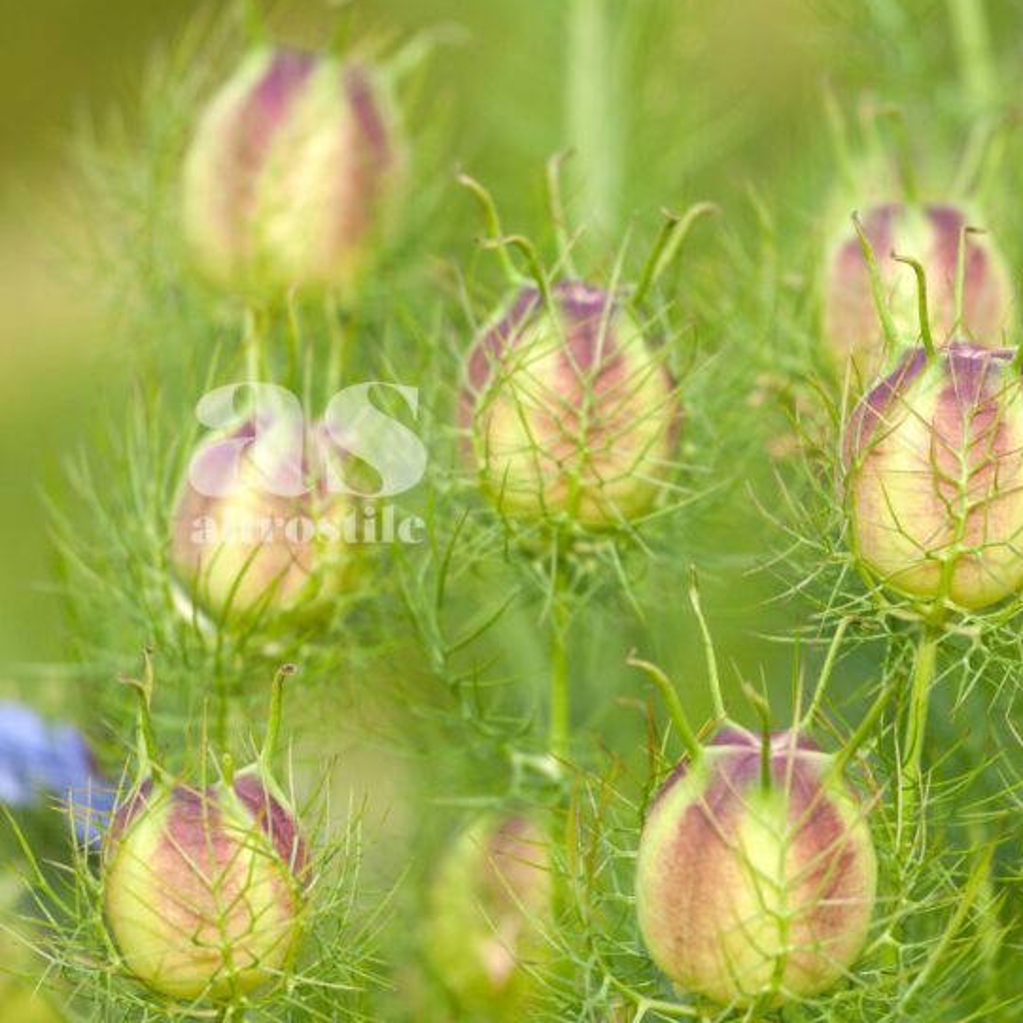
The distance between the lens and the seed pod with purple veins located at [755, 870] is 32.7cm.
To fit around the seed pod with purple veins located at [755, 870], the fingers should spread 2.3cm.
